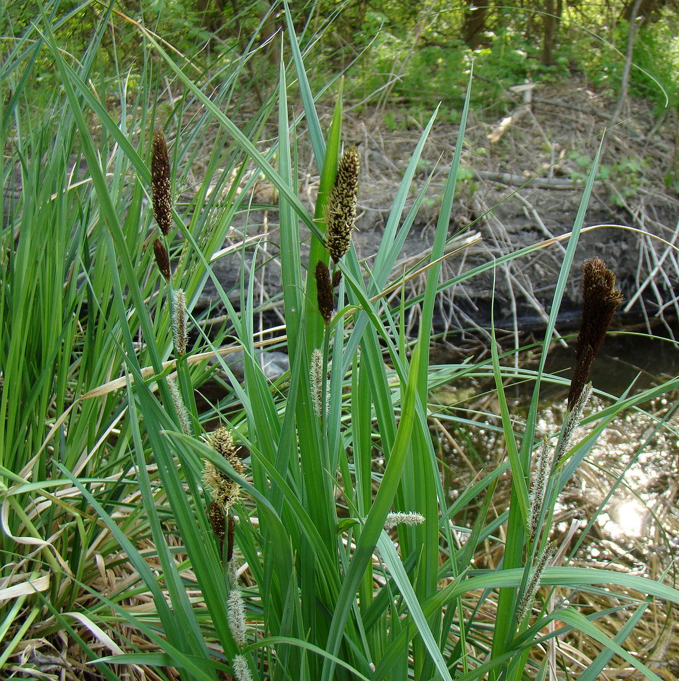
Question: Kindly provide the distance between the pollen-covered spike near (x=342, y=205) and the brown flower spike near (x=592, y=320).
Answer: It comes to 11.6 cm.

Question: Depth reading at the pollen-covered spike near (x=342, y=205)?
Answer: It's 38.1 cm away.

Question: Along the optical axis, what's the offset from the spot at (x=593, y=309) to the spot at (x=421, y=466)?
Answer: Roughly 11.4 cm farther from the camera.

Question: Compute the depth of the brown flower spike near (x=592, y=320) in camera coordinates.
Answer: Looks like 39.0 cm.

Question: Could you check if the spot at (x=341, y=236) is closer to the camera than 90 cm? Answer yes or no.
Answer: yes

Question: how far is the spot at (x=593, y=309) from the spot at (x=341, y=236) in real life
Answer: The distance is about 11.0 cm.

